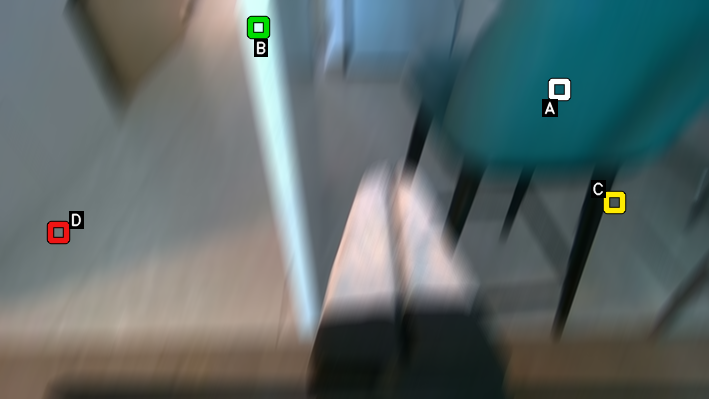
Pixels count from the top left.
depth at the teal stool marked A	18.1 inches
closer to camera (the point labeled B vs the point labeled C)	the point labeled B
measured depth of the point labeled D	48.1 inches
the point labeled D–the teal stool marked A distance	59.4 inches
